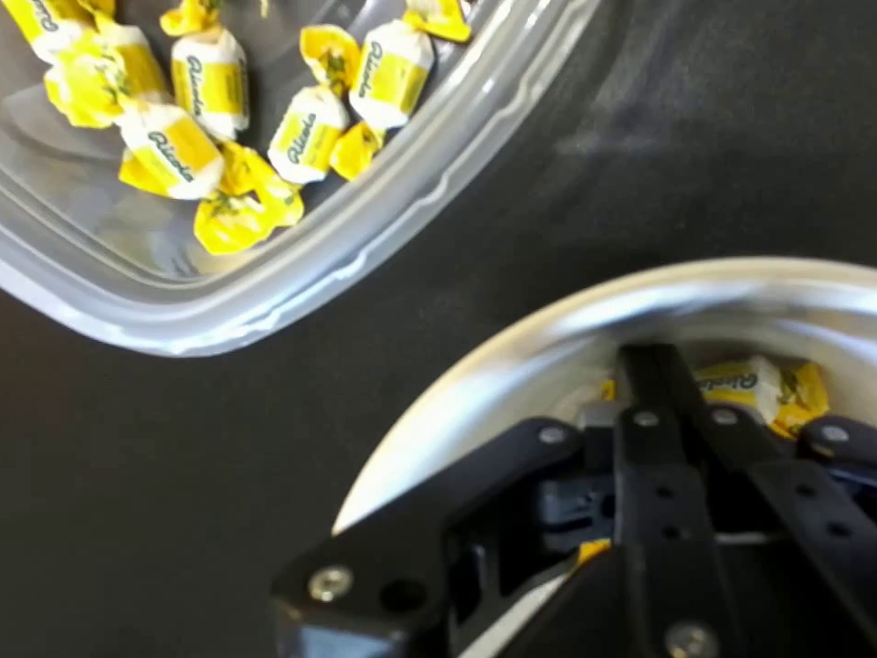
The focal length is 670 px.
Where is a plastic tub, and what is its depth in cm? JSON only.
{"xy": [75, 240], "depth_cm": 15.2}
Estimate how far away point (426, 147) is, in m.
0.132
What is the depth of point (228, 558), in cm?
22.0
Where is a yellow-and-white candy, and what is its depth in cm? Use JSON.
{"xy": [396, 62], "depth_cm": 16.7}
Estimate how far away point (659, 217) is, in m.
0.185
